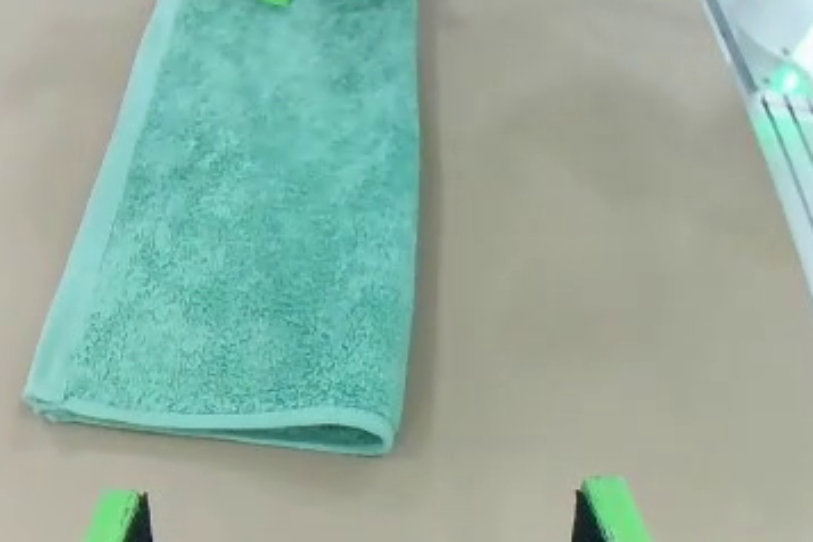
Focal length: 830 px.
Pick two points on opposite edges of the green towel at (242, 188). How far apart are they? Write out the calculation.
Physical size ≈ 17.0 cm
Edge pixels: (100, 173), (417, 208)
Size in pixels = √((417 - 100)² + (208 - 173)²) = 319 px
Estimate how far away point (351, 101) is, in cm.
47.0
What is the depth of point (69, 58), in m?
0.48
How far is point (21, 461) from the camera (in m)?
0.33
